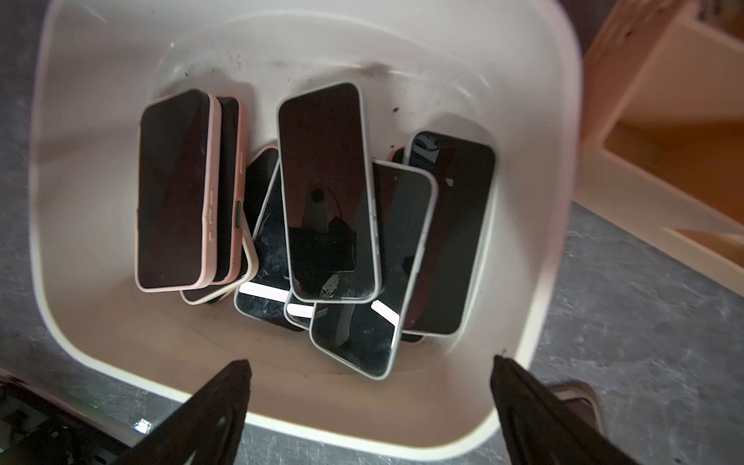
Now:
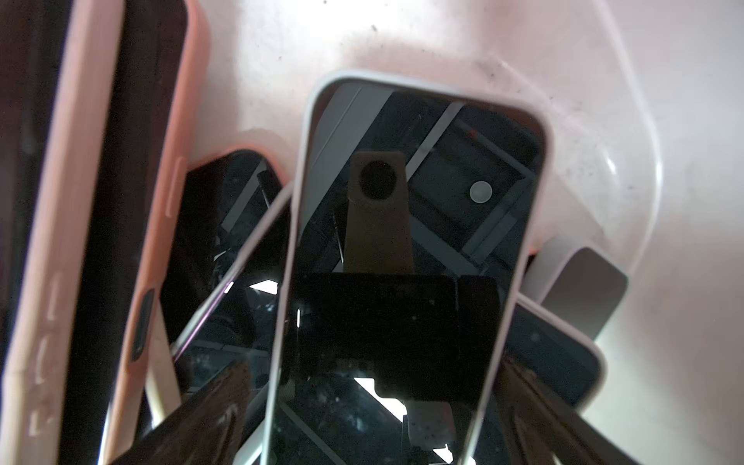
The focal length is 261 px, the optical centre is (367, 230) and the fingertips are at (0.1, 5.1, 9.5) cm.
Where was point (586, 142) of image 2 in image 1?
[439, 83]
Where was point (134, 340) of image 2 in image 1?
[235, 219]
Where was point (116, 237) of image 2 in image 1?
[227, 184]
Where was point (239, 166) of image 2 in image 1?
[272, 156]
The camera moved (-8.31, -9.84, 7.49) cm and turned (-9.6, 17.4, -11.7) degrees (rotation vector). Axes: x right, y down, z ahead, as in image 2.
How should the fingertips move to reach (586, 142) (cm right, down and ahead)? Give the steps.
Match in image 1: (439, 83)
Lens distortion: small
Corrected for the turn = (439, 83) rotated by (9.6, -17.4, 11.7) degrees = (396, 41)
Shift in x = 396 − 586 = -190 px
Pixels from centre = 396 − 367 = 29 px
Depth = (focal length × move right − pixels from centre × move ahead) / shift = (261 × (-8.31) − 29 × 7.49) / (-190) = (-2168.91 − 217.21) / (-190) = -2386.12 / (-190) = 12.6 cm
Right of the camera ≈ 10.6 cm
Down from the camera ≈ -4.0 cm
From the fingertips = (right, down, depth) − fingertips = (10.6, -4.0, 12.6) − (0.1, 5.1, 9.5) = (10.5, -9.1, 3.1) cm
If I closed now, would that point be between the fingertips? no
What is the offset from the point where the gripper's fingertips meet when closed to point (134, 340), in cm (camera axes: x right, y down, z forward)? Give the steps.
Match in image 1: (235, 219)
Lens distortion: small
Corrected for the turn = (235, 219) rotated by (9.6, -17.4, 11.7) degrees = (118, 122)
Shift in y = 122 − 340 = -218 px
Pixels from centre = 122 − 230 = -108 px
Depth = (focal length × move down − pixels from centre × move ahead) / shift = (261 × (-9.84) − (-108) × 7.49) / (-218) = (-2568.24 − (-808.92)) / (-218) = -1759.32 / (-218) = 8.1 cm
Right of the camera ≈ -7.2 cm
Down from the camera ≈ 3.2 cm
From the fingertips = (right, down, depth) − fingertips = (-7.2, 3.2, 8.1) − (0.1, 5.1, 9.5) = (-7.3, -1.9, -1.4) cm
If I closed now, would that point be between the fingertips? no
